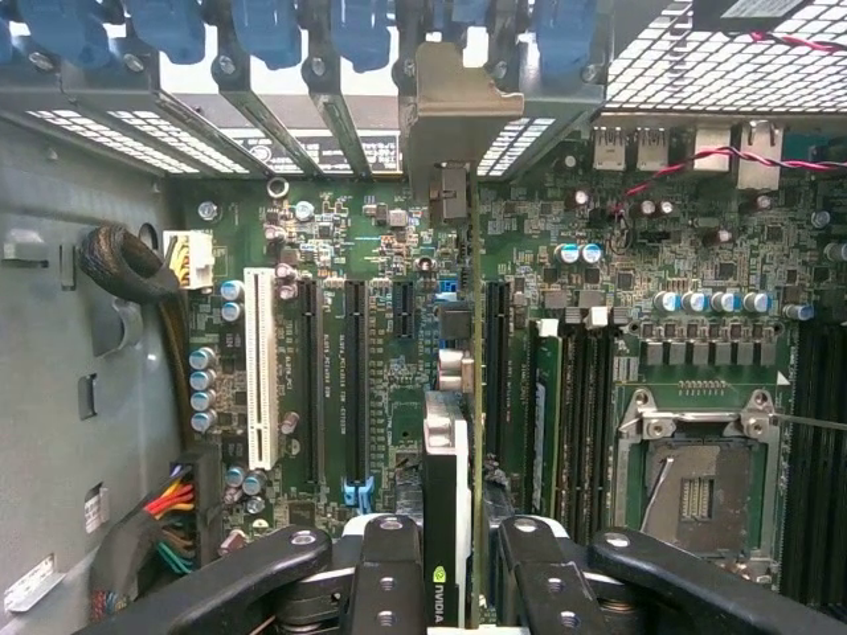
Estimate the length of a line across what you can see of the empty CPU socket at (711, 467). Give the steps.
Actual size ≈ 7.1 cm
Opposite edges: (628, 464), (776, 471)
Size in the image = √((776 - 628)² + (471 - 464)²) = 148 px
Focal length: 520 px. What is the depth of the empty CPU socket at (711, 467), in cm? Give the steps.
Distance from the camera = focal length × actual size / size in the image = 520 × 7.1 / 148 = 24.9 cm
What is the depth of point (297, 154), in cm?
18.5
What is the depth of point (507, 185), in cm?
22.7
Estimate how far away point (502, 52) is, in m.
0.116
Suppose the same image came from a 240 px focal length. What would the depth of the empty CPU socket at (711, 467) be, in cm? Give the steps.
Distance from the camera = focal length × actual size / size in the image = 240 × 7.1 / 148 = 11.5 cm
